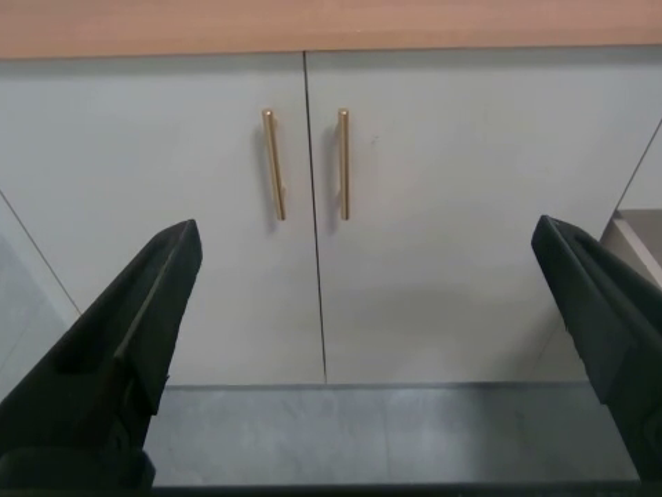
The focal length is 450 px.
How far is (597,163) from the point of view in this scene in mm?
535

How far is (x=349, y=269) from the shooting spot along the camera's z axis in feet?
2.151

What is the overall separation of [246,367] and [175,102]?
0.521 m

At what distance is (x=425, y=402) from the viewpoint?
0.955 m

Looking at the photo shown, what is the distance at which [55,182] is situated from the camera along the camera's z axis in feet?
1.740

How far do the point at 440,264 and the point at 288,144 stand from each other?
11.35 inches

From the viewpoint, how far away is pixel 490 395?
95.9cm

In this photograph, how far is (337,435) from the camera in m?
0.911

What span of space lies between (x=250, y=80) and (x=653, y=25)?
39.9cm

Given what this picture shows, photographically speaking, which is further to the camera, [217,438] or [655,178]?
[217,438]

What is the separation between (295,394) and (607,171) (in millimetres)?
730

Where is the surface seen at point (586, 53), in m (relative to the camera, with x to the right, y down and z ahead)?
(0.253, -0.193, 0.437)

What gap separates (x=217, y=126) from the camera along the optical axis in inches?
19.24

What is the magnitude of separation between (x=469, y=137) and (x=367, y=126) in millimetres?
118

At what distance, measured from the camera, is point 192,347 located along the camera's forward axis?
77.5 centimetres

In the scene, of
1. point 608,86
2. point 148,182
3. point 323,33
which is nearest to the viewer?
point 323,33

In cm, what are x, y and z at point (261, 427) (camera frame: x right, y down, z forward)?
(-14.5, 37.2, 92.5)

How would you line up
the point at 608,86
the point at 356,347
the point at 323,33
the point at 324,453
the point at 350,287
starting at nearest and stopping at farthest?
the point at 323,33, the point at 608,86, the point at 350,287, the point at 356,347, the point at 324,453

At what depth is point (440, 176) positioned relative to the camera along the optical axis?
0.542m

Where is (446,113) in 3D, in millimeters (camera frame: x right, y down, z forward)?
(125, -146, 485)

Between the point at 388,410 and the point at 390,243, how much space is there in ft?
1.577

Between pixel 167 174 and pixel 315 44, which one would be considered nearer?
pixel 315 44

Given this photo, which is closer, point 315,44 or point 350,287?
point 315,44
